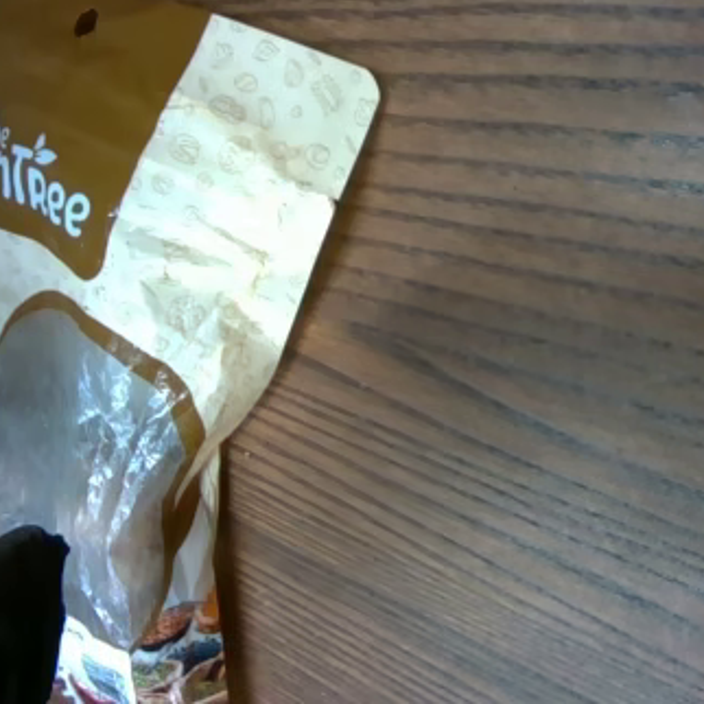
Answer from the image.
how much to move the arm left or right and up or down so it lines up with the packet at pixel <130, 136>
Say it as you would aloud. Sixty-eight millimetres to the left; forty-one millimetres up
fingertips to the packet at pixel <130, 136>, forward component along the gripper's pointing direction only? Say it as you would aloud. Eighty-four millimetres
